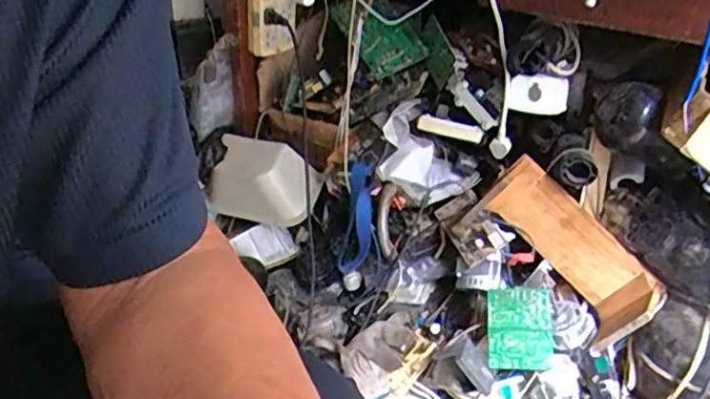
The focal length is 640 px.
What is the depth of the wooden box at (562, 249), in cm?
99.4
